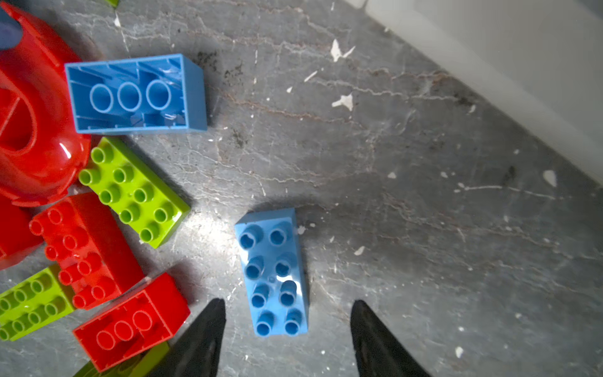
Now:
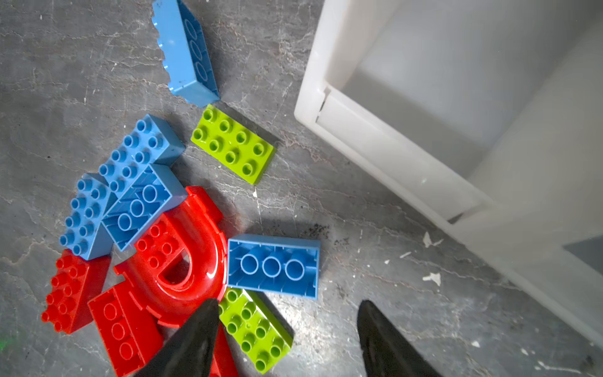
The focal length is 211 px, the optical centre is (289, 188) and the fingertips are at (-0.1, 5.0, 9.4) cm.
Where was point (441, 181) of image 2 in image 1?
out of view
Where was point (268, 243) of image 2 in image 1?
[117, 61]
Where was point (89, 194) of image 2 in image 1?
out of view
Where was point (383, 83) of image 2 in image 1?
out of view
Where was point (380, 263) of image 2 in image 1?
[281, 93]
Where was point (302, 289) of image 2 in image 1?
[170, 119]
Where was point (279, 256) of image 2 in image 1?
[136, 80]
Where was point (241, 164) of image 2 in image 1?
out of view
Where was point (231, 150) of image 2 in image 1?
out of view
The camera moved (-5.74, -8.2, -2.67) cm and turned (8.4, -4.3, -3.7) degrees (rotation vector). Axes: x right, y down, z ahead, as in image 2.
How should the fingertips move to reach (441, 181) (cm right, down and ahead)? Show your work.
Same point in image 1: out of view, so can't triangulate
Depth ≈ 10.4 cm
Right of the camera = (x - centre x) × depth / focal length = (441 - 289) × 10.4 / 211 = 7.5 cm
Down from the camera = (y - centre y) × depth / focal length = (181 - 188) × 10.4 / 211 = -0.3 cm
From the fingertips = (right, down, depth) - fingertips = (7.5, -0.3, 10.4) - (-0.1, 5.0, 9.4) = (7.6, -5.3, 1.0) cm
Would closing now pinch that exact spot? no
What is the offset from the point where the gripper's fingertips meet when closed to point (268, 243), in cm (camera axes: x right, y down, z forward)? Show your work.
Same point in image 1: (117, 61)
Lens distortion: small
Without the rotation = (117, 61) rotated by (-8.4, 4.3, 3.7) degrees = (159, 96)
Shift in y = 96 - 243 = -147 px
Pixels from centre = 96 - 188 = -92 px
Depth = (focal length × move down - pixels from centre × move ahead) / shift = (211 × (-8.2) - (-92) × (-2.67)) / (-147) = (-1730.2 - 245.64) / (-147) = -1975.84 / (-147) = 13.4 cm
Right of the camera ≈ -1.3 cm
Down from the camera ≈ 3.3 cm
From the fingertips = (right, down, depth) - fingertips = (-1.3, 3.3, 13.4) - (-0.1, 5.0, 9.4) = (-1.2, -1.7, 4.0) cm
Would closing now pinch that exact spot? no
